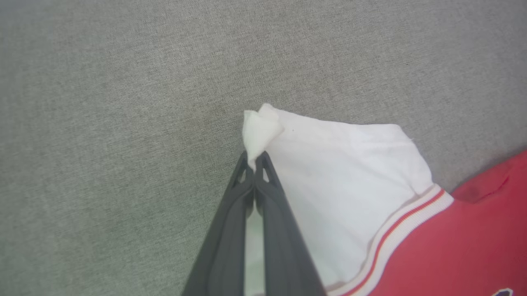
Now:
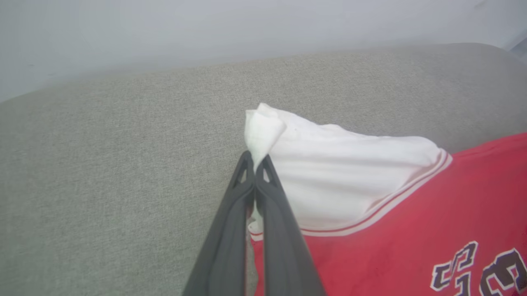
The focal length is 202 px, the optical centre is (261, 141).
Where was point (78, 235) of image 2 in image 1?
out of view
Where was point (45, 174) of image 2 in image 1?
out of view
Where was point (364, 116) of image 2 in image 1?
[421, 75]
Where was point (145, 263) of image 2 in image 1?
out of view
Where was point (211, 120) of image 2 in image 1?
[153, 105]
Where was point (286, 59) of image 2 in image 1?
out of view
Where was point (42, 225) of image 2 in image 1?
out of view
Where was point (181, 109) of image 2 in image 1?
[96, 86]
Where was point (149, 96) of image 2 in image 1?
[37, 63]
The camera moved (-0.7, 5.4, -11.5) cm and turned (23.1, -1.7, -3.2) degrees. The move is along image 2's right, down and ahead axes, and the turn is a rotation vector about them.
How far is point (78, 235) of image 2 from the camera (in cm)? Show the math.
Match in image 1: out of view, so can't triangulate
Estimated depth ≈ 17.6 cm
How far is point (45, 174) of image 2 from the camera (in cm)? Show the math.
Match in image 1: out of view, so can't triangulate
Estimated depth ≈ 20.2 cm
